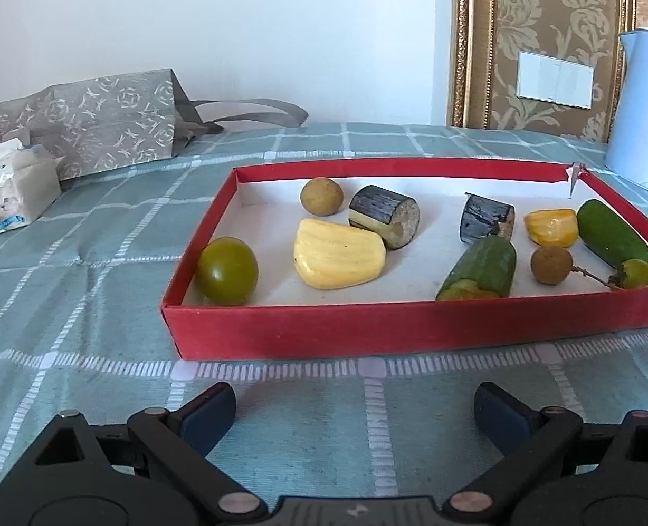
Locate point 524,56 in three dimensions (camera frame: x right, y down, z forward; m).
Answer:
(0.351, -0.385, 0.578)

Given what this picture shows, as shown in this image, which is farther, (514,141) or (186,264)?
(514,141)

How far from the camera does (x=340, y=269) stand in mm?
213

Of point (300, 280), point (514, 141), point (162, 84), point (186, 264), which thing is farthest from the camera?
point (514, 141)

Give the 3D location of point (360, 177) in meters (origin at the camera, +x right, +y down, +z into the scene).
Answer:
(0.029, -0.072, 0.325)

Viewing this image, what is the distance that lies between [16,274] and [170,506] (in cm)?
31.9

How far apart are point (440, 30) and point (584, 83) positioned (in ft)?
0.99

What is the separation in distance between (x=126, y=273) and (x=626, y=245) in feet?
1.13

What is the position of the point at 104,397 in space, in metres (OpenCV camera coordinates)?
(-0.107, 0.061, 0.160)

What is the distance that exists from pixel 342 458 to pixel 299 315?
2.35 inches

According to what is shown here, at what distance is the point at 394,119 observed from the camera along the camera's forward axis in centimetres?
73.9

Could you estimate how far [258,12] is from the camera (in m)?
0.63

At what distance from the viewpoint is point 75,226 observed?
331 mm

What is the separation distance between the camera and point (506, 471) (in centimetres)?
6.3

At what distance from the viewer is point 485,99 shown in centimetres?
62.1

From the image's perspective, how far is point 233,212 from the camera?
0.971 feet

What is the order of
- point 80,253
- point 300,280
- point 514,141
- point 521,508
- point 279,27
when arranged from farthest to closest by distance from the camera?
point 279,27 > point 514,141 > point 80,253 > point 300,280 > point 521,508

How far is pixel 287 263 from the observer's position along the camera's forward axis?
0.806ft

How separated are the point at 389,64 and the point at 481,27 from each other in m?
0.19

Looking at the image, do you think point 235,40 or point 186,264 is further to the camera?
point 235,40

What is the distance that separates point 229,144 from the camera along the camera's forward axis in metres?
0.51

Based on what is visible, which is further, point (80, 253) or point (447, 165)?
point (447, 165)

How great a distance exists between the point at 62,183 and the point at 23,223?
11.9 cm
